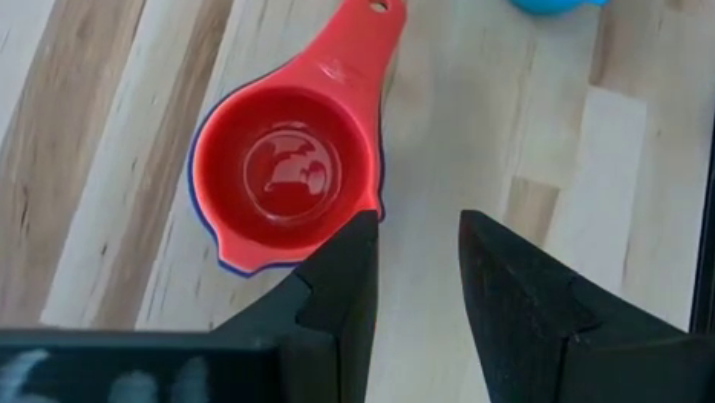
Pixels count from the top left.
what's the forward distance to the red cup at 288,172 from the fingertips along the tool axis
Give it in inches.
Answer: Around 5.4 inches forward.
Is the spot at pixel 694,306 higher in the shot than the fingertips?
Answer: No.
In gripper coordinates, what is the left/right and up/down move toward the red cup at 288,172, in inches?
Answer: Go 2.3 inches left and 1.7 inches down.
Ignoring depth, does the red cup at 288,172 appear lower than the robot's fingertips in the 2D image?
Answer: No.
